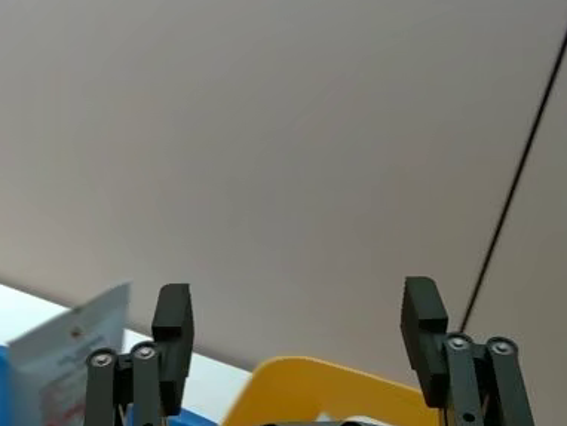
depth from camera for the surface at [526, 294]
Roughly 423 mm.

Compute the depth of the surface at [256, 83] in camera coordinates.
Roughly 422 mm.

If you measured straight from the surface at [548, 198] to the surface at [195, 404] with a ruler, what would you get?
Roughly 317 mm.

I want to know how far the surface at [195, 404] is from the camera.
Roughly 482 mm.

